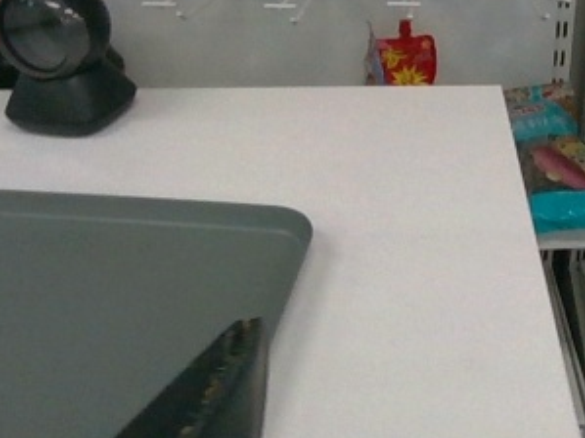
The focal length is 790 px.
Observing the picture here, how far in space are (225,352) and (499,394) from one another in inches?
14.27

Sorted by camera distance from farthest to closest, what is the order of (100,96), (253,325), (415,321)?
(100,96) → (415,321) → (253,325)

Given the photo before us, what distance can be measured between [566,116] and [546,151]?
0.115 meters

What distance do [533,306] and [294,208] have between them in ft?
0.581

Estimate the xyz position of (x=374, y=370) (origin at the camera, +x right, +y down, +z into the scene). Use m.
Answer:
(0.047, 0.086, 0.450)

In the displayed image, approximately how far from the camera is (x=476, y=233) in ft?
1.788

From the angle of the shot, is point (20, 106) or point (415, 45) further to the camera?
point (415, 45)

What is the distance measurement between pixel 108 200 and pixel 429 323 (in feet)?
0.837

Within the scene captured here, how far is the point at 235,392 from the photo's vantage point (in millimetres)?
91

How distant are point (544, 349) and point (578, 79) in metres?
0.851

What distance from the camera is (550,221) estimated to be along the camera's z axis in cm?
91.1

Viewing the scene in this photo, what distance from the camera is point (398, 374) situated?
0.446 m

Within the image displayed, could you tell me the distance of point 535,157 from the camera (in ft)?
3.257

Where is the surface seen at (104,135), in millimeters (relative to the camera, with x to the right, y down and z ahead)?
(-157, -73, 715)

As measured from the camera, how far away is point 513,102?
3.730ft

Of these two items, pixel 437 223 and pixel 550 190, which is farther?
pixel 550 190

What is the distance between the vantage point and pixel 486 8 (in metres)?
1.125

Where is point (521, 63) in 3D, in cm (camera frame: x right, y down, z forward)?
(35.0, -23.9, 116.4)

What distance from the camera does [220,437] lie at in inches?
3.45

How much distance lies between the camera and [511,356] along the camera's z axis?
1.465 ft

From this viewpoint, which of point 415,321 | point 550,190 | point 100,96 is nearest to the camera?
point 415,321

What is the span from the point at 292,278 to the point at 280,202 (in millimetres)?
102
